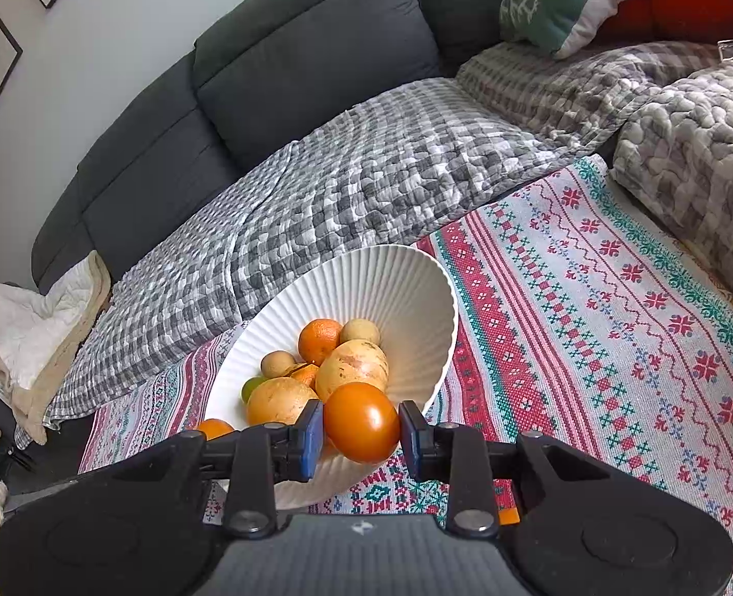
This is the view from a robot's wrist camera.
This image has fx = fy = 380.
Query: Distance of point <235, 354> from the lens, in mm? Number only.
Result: 317
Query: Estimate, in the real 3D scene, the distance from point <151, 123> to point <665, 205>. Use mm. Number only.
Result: 1116
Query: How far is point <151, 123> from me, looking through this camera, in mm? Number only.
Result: 856
